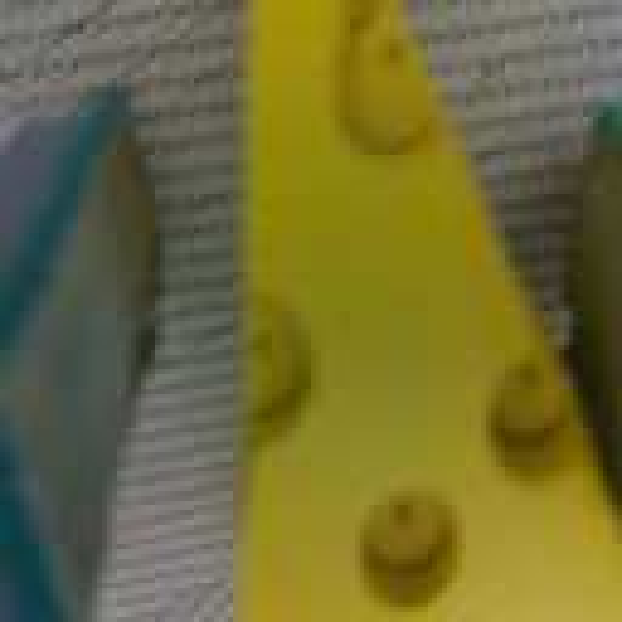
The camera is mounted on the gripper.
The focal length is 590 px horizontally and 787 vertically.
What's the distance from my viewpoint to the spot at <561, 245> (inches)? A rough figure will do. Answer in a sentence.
In this image, the depth of the spot at <561, 245> is roughly 3 inches.
